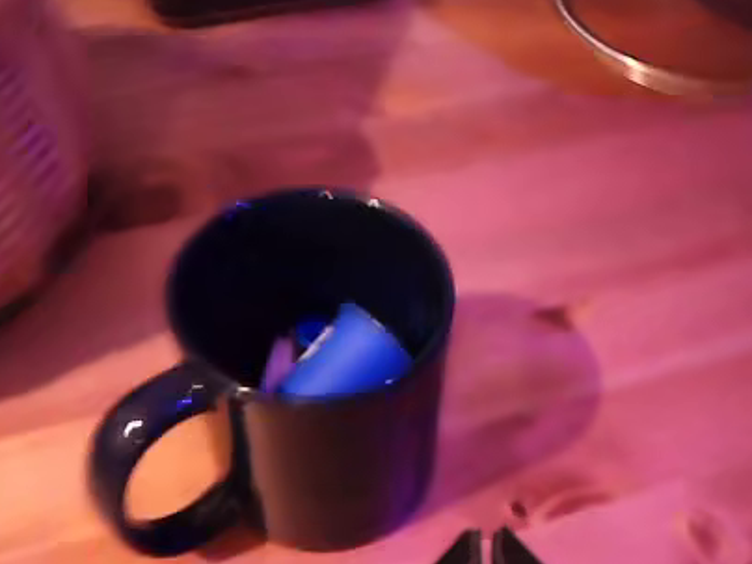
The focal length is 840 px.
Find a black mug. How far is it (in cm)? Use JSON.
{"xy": [326, 470], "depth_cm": 24.5}
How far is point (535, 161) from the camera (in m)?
0.423
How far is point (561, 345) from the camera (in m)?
0.357
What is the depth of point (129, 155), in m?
0.402
